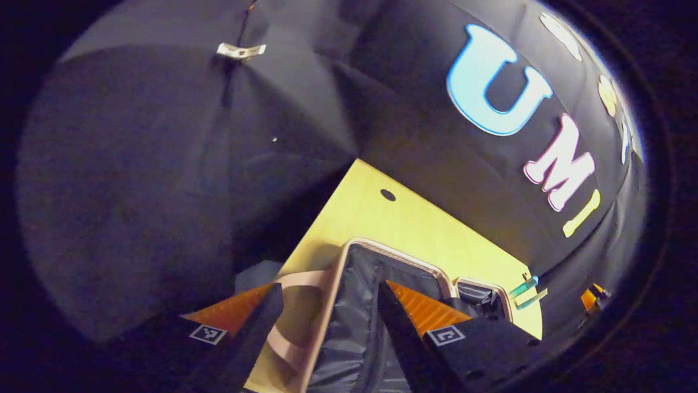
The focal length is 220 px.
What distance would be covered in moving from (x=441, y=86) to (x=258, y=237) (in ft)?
2.689

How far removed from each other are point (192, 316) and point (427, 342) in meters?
0.112

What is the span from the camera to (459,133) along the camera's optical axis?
528mm

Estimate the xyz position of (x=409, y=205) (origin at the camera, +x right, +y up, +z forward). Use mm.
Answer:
(194, -32, 669)

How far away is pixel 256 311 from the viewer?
0.091 metres

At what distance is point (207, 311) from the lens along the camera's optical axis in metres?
0.079

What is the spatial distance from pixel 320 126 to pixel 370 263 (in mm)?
490

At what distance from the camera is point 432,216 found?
26.87 inches

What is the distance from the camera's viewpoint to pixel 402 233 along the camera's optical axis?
52.6cm

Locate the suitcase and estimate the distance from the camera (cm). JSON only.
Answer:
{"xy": [347, 345], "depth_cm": 18.5}

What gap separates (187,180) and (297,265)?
29.8 cm

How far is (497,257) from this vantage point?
0.683 meters

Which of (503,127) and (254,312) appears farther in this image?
(503,127)

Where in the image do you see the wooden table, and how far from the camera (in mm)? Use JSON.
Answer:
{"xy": [410, 219], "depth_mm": 602}

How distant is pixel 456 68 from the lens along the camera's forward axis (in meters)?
0.393

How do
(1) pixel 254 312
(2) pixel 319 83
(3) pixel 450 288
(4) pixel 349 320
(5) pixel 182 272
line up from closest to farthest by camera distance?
(1) pixel 254 312
(4) pixel 349 320
(3) pixel 450 288
(5) pixel 182 272
(2) pixel 319 83

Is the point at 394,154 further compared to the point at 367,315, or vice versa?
the point at 394,154

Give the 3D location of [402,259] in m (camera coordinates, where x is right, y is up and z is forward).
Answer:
(0.093, -0.121, 0.345)

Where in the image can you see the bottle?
(525,288)

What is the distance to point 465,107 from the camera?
0.460m
